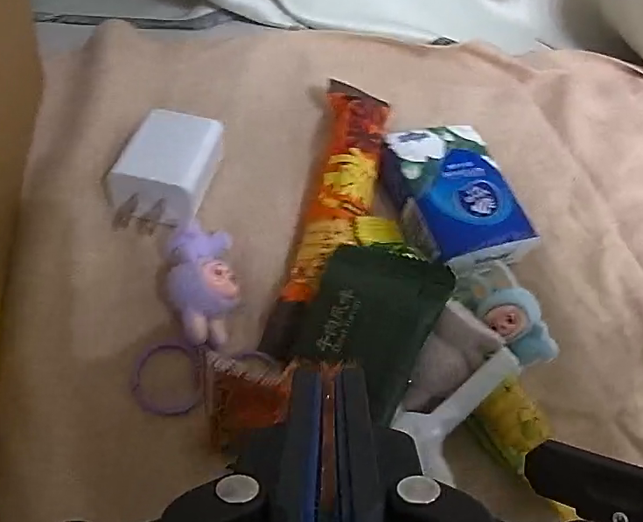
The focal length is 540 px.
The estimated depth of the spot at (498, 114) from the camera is 0.290 meters.
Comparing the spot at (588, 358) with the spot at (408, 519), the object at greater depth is the spot at (588, 358).
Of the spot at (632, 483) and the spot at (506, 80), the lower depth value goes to the spot at (632, 483).
